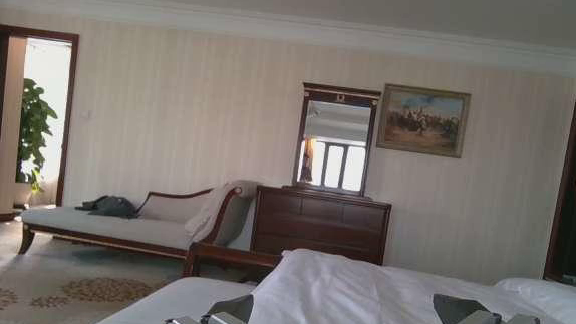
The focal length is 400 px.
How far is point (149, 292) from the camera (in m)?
2.76
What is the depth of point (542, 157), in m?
3.60
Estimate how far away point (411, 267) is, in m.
3.72
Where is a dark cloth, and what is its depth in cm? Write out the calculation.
Pixel: (110, 206)
Opposite edges: (83, 203), (135, 208)
Apparent span = √((135 - 83)² + (208 - 203)²) = 52 px
Real span ≈ 46.1 cm
Depth = focal length · real span / apparent span = 400 · 46.1 / 52 = 354.6 cm
